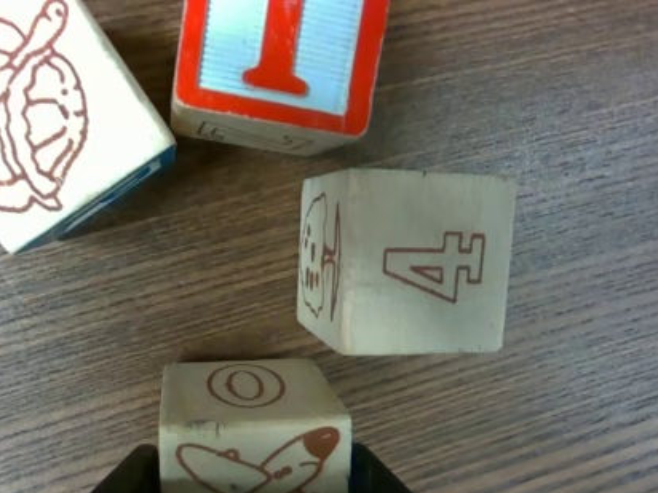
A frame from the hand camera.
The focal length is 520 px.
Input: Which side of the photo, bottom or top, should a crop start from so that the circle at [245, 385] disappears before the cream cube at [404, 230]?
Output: bottom
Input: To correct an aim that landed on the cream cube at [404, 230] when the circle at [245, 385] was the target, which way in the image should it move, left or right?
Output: left
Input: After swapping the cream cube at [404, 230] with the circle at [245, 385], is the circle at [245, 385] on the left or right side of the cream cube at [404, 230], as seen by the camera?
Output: right
